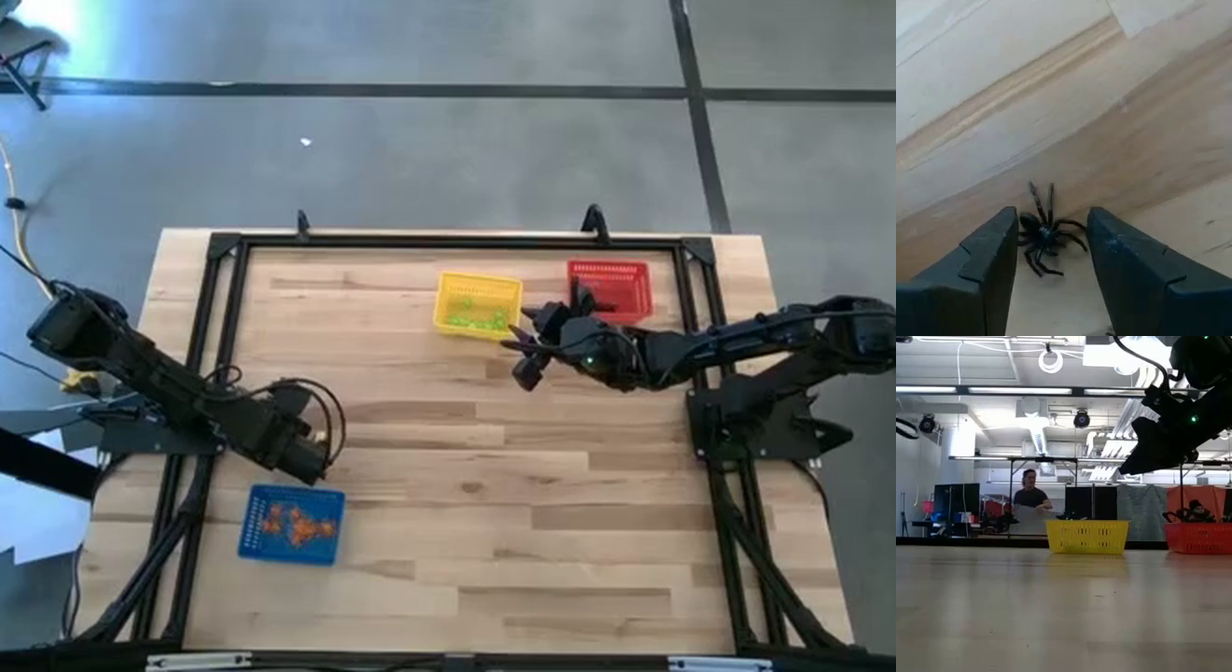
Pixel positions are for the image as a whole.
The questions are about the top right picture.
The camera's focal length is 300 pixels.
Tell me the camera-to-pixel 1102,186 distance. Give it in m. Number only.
0.101

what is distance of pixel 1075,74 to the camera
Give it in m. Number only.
0.101

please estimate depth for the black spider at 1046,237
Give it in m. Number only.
0.104

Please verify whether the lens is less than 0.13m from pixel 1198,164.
yes

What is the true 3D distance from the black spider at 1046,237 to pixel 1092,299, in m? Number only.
0.026

